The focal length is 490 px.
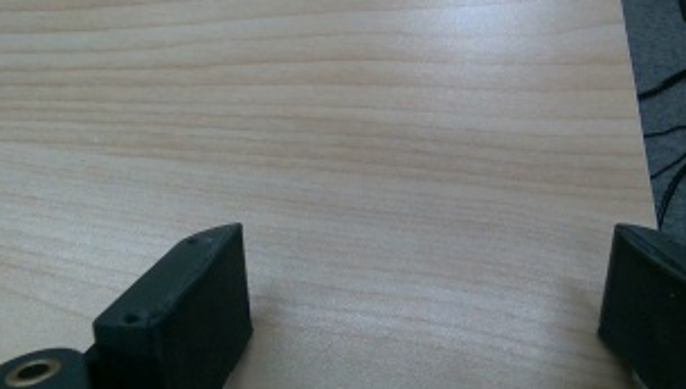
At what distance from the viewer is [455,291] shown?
0.104 m

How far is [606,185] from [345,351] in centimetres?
7.5

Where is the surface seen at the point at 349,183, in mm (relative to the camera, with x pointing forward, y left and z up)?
(122, -2, 3)

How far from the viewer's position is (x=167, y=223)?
12.0cm

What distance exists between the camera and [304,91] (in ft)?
0.457

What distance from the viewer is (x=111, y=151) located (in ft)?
0.436

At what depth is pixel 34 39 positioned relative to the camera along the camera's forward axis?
6.25 inches

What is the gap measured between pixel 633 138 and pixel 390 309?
79mm

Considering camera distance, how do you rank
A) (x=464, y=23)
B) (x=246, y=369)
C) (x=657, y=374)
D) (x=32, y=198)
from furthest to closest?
(x=464, y=23) → (x=32, y=198) → (x=246, y=369) → (x=657, y=374)

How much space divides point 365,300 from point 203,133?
0.209 ft

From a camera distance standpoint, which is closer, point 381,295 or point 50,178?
point 381,295

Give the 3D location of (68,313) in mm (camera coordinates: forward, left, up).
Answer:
(110, 59, -26)

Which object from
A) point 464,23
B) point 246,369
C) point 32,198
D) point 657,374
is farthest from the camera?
point 464,23

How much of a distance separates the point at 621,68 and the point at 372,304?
0.100 meters

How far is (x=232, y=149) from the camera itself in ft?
0.427

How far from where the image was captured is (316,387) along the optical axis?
0.316 feet

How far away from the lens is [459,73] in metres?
0.139

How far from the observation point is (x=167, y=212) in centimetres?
12.1

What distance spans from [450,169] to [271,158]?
4.6 cm

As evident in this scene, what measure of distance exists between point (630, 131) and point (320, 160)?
0.082m

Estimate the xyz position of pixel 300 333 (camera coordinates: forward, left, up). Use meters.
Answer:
(0.102, 0.009, -0.029)

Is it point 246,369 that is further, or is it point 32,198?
point 32,198

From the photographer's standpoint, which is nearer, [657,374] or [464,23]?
[657,374]
